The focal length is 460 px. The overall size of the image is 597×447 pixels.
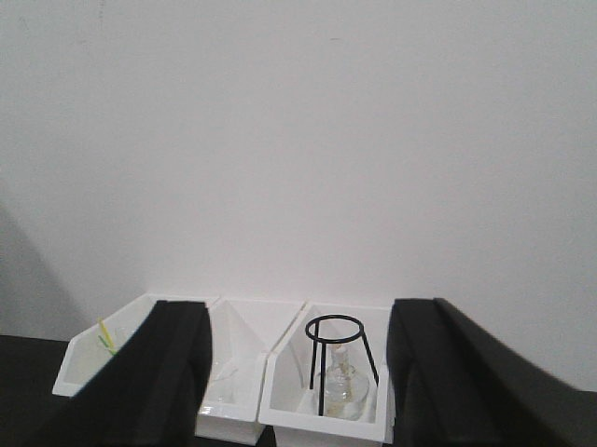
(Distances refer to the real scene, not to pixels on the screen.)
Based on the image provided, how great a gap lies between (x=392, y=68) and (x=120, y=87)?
0.459 metres

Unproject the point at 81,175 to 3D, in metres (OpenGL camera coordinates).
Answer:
(-0.402, 0.062, -0.861)

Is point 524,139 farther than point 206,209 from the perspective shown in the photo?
No

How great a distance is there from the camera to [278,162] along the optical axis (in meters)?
0.745

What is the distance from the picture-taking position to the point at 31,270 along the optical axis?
0.945 m

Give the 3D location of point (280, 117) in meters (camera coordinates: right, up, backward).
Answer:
(-0.029, 0.144, -0.729)

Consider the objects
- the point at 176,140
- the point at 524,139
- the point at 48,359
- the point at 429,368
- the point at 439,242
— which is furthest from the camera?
the point at 48,359

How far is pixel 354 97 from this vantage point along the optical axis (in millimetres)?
690

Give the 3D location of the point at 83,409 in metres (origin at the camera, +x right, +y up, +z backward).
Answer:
(-0.034, -0.032, -0.073)

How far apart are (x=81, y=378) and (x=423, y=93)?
0.653m

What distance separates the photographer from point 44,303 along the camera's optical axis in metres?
0.954

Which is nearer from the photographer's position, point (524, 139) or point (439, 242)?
point (524, 139)

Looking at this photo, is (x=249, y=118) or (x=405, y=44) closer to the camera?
(x=405, y=44)

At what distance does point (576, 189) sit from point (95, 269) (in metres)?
0.825

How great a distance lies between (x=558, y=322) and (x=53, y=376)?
833 mm

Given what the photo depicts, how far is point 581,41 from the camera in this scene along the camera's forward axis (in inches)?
23.45

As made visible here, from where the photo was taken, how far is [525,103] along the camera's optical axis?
62.8 centimetres

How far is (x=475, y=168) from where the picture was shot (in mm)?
662

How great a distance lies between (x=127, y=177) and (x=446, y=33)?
0.577 meters

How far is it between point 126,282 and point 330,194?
0.440 m

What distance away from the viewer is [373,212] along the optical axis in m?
0.718

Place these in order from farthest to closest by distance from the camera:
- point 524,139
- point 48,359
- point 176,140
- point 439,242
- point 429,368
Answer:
point 48,359 → point 176,140 → point 439,242 → point 524,139 → point 429,368

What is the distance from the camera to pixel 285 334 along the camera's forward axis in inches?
26.45
